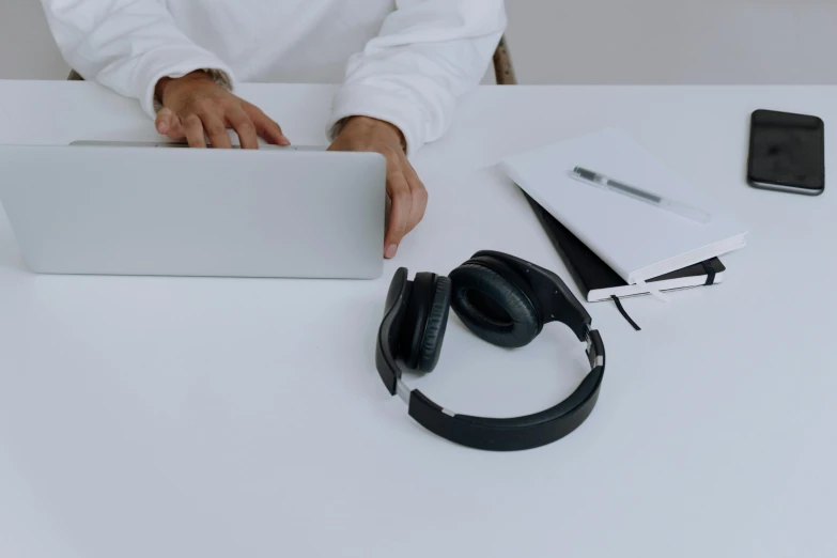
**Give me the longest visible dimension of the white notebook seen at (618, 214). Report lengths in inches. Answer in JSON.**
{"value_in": 8.6}

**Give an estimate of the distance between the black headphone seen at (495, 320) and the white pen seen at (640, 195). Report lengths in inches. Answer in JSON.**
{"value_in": 8.9}

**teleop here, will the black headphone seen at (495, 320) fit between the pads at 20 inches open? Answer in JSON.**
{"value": true}

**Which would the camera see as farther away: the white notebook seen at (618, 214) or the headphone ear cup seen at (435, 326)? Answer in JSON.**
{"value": "white notebook"}

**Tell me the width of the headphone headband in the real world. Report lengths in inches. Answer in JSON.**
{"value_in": 6.7}

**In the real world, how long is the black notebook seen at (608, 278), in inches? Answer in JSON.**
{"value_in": 7.5}

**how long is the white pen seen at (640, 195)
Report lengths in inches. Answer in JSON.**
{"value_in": 5.4}

